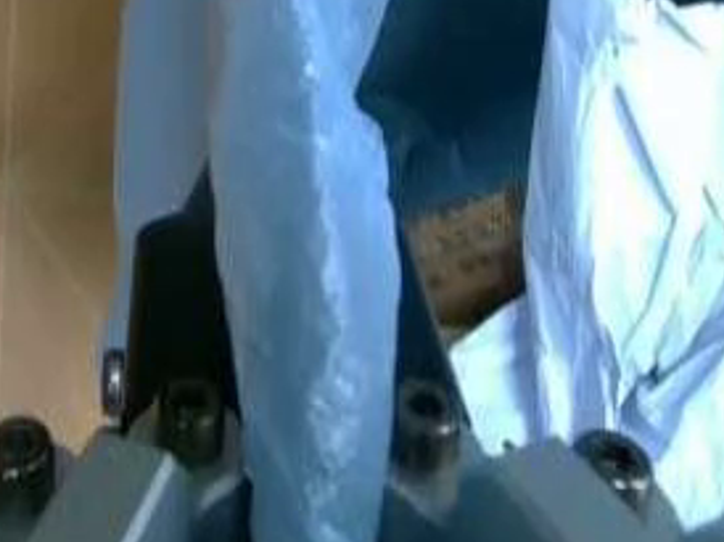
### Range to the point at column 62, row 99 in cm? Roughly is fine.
Around 79 centimetres.

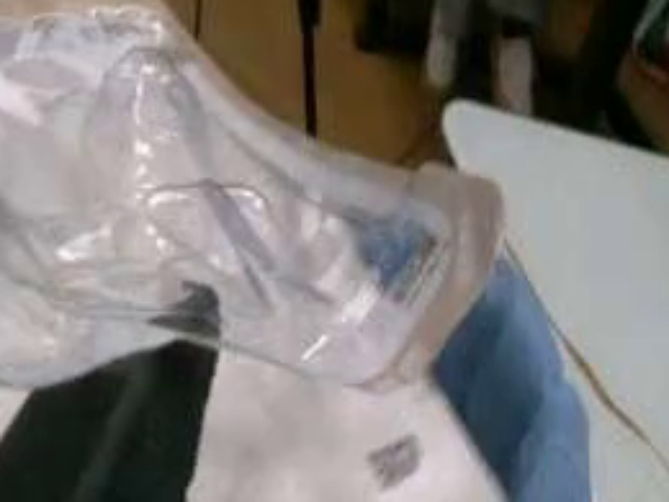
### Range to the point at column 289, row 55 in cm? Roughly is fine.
Around 211 centimetres.

